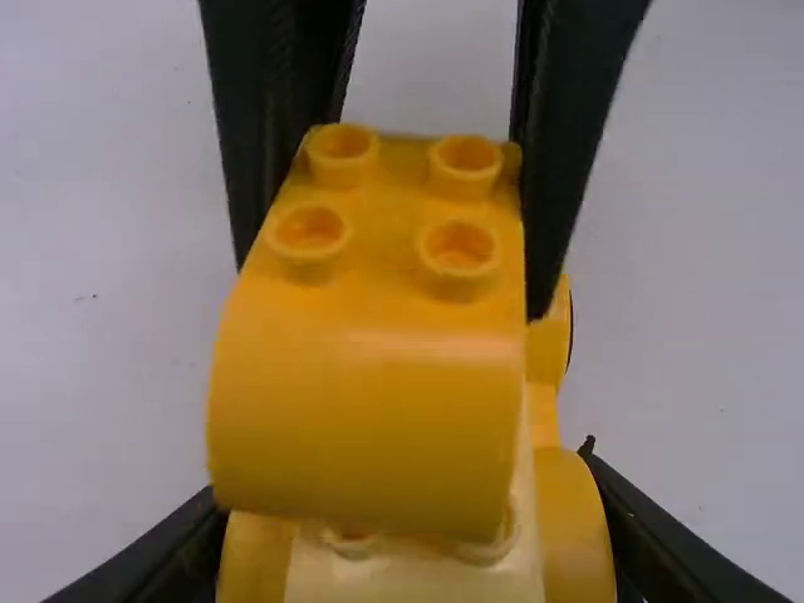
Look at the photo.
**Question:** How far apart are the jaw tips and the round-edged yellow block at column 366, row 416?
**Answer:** Around 5.0 centimetres, I'd say.

